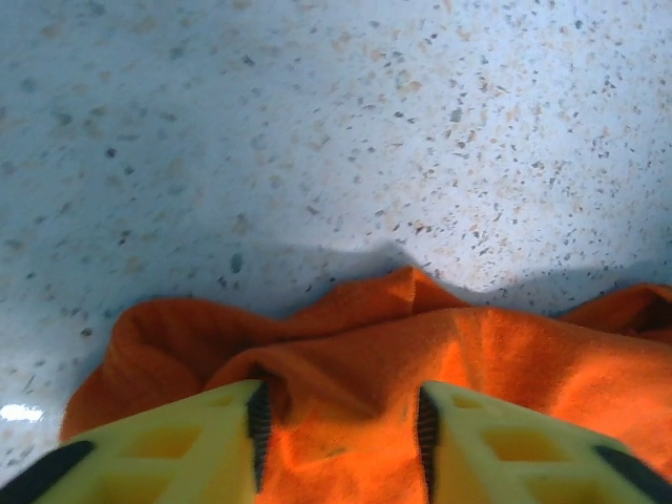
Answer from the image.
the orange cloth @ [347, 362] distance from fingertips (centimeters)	2.3
